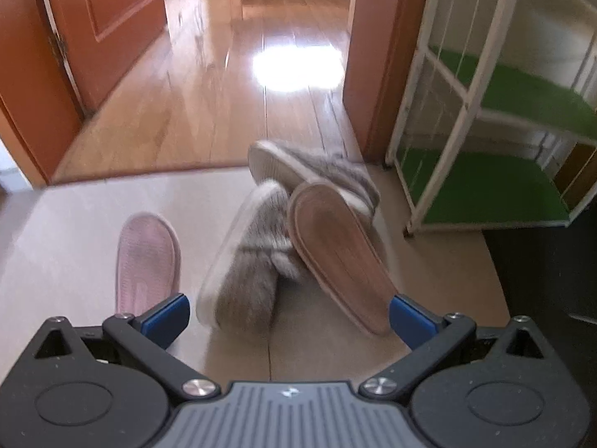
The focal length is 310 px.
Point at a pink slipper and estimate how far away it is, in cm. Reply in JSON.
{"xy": [339, 252], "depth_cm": 48.8}
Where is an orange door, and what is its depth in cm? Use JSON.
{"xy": [99, 20], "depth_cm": 62.4}
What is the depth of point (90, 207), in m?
0.526
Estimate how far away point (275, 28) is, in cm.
107.1
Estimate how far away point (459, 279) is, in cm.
47.6
